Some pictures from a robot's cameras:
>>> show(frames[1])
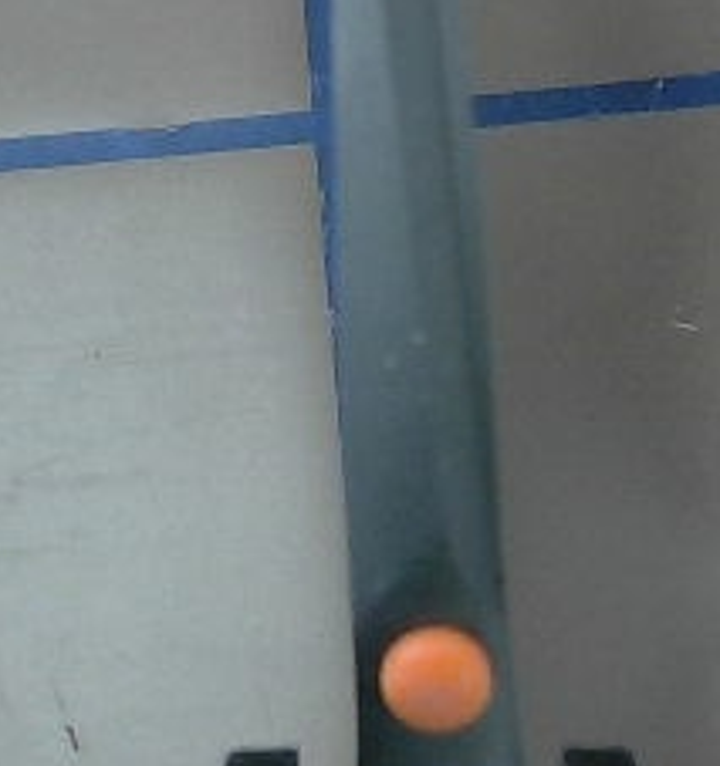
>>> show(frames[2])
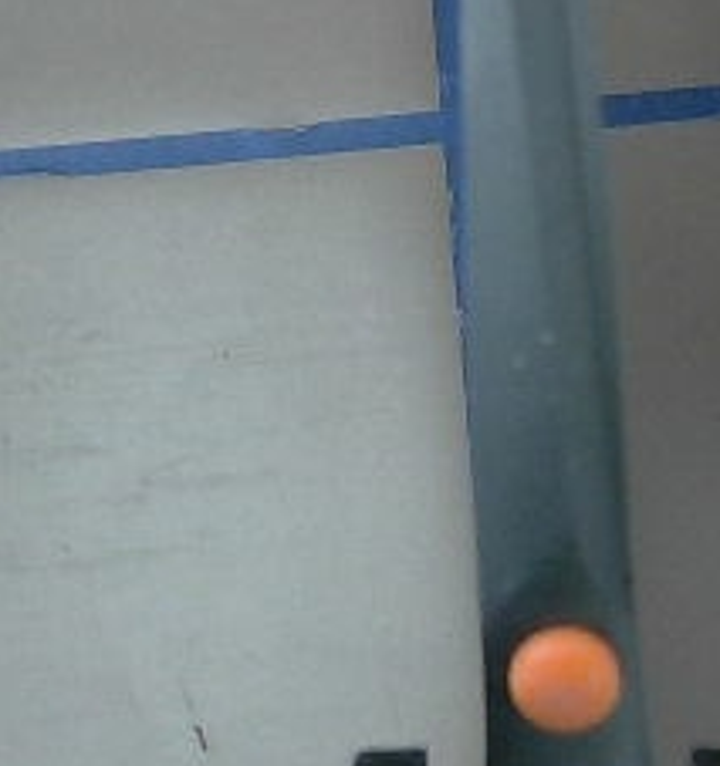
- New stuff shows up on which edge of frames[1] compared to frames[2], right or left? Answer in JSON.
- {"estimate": "right"}
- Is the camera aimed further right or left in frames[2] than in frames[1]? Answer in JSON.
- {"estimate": "left"}
